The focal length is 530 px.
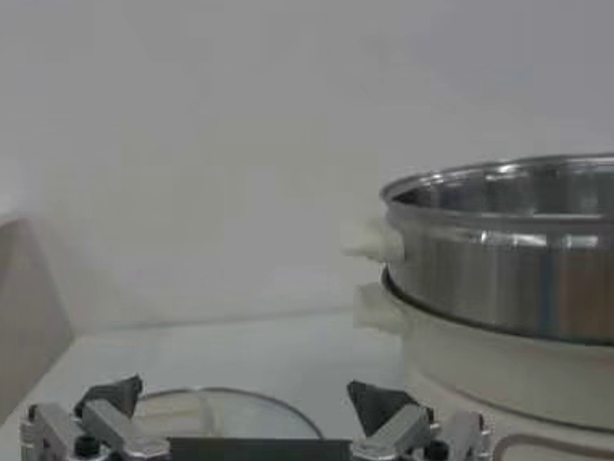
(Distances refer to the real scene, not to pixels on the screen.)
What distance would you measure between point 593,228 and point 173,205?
57.0cm

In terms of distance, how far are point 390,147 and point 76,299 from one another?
0.518 meters

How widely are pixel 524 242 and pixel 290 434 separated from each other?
0.280 metres

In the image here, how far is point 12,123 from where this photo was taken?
73.0 centimetres

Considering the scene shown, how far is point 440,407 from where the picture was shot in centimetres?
40.5

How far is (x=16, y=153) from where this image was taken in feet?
2.422

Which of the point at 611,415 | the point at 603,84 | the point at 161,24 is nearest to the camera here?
the point at 611,415

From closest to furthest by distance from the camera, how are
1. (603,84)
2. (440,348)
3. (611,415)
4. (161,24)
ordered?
1. (611,415)
2. (440,348)
3. (161,24)
4. (603,84)

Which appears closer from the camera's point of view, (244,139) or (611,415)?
(611,415)

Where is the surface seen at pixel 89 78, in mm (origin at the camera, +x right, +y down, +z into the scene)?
(-306, -215, 724)

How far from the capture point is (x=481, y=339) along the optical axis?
1.172ft

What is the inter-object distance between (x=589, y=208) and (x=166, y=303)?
547 millimetres

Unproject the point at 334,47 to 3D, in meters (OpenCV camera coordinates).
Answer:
(0.032, -0.241, 0.735)

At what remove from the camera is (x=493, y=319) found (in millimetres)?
349

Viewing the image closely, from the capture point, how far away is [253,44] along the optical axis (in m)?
0.727

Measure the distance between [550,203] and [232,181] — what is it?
39.7 centimetres

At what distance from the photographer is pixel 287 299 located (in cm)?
79.2

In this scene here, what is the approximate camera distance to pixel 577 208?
55.4 cm

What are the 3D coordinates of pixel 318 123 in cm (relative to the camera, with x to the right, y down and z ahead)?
(1.2, -14.6, 75.2)

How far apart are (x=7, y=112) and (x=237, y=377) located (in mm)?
509

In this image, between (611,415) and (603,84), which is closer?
(611,415)

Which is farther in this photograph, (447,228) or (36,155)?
(36,155)

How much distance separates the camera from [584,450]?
1.139 feet
